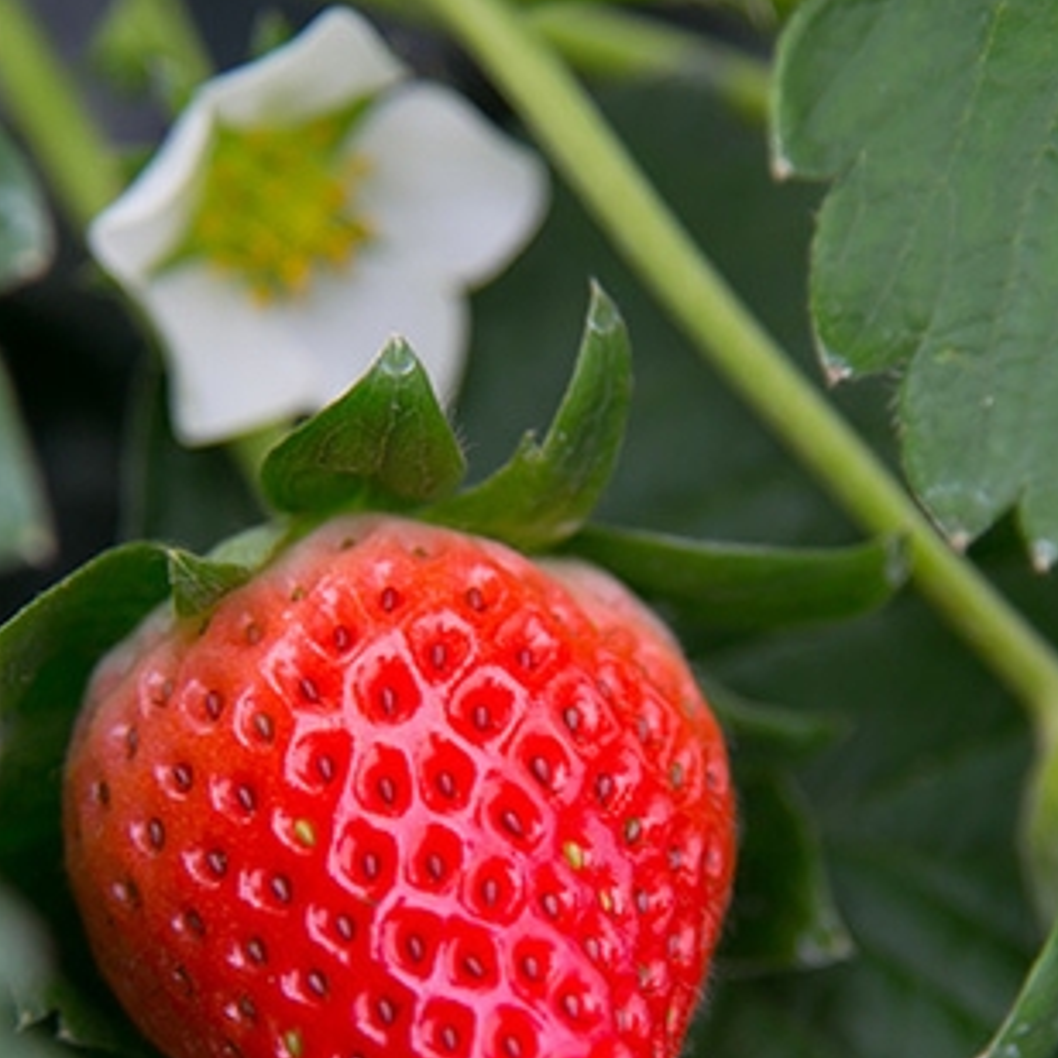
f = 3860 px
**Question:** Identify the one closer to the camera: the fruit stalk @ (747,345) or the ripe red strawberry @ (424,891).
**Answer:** The ripe red strawberry

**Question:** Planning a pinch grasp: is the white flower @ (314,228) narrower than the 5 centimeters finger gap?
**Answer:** Yep

